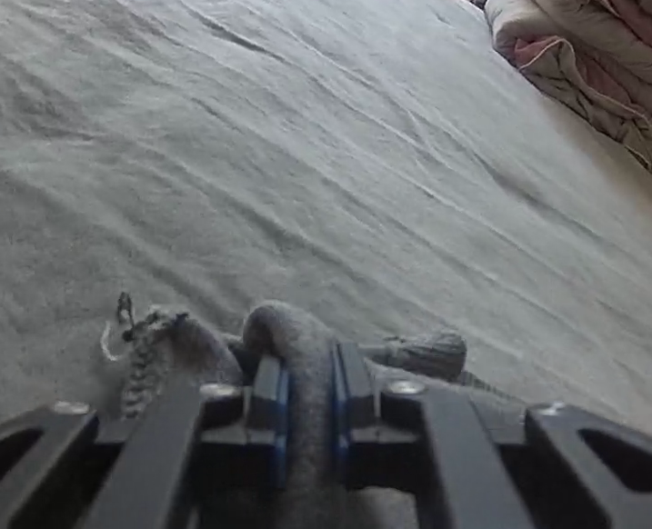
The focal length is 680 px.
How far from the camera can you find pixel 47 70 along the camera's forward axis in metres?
0.232

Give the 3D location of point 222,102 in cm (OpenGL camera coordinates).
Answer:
(-4.7, 7.3, -30.0)

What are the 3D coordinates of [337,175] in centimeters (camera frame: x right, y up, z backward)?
(0.5, 4.1, -31.4)

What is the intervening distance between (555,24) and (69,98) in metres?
0.936

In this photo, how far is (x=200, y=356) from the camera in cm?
14.6

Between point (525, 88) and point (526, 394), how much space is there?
2.350 ft

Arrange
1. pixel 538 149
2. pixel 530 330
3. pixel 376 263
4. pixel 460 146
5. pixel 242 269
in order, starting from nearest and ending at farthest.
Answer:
pixel 242 269
pixel 376 263
pixel 530 330
pixel 460 146
pixel 538 149

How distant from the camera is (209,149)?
0.258 meters

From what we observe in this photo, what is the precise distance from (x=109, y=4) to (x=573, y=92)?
0.863m

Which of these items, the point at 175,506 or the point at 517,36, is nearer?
the point at 175,506

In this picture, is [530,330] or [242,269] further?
[530,330]

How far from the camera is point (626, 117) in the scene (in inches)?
39.69

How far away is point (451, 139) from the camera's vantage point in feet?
1.559

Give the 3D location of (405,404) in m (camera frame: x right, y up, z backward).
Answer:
(0.013, -0.023, -0.108)

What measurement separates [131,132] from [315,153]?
0.347ft

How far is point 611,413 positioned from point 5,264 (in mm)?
260

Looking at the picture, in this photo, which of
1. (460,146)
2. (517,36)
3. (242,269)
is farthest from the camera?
(517,36)

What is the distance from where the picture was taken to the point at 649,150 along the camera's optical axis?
102.5cm

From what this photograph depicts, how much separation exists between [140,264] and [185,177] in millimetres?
58

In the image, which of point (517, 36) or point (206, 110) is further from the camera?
point (517, 36)

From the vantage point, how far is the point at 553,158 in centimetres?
63.0

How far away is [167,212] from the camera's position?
21.4cm

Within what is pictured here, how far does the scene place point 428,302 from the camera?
272 millimetres
